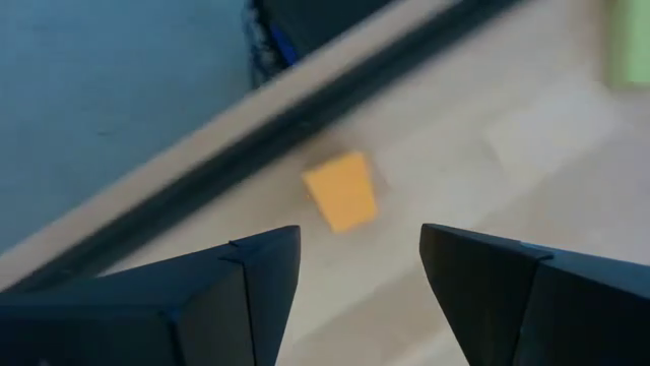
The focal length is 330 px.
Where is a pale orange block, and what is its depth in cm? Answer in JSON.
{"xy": [339, 184], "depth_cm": 18.9}
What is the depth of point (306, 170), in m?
0.207
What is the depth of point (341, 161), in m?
0.184
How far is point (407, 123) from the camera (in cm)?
20.9
